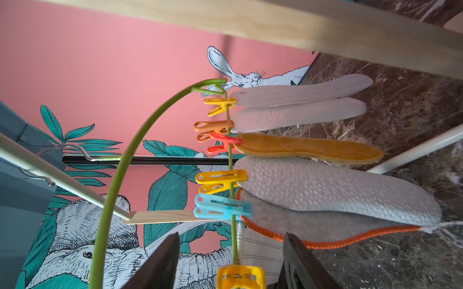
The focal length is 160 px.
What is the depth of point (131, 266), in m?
0.68
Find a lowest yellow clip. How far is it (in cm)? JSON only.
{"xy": [237, 273], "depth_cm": 12.5}
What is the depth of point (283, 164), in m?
0.20
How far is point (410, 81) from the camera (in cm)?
23.6
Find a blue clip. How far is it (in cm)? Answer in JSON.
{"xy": [214, 207], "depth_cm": 14.9}
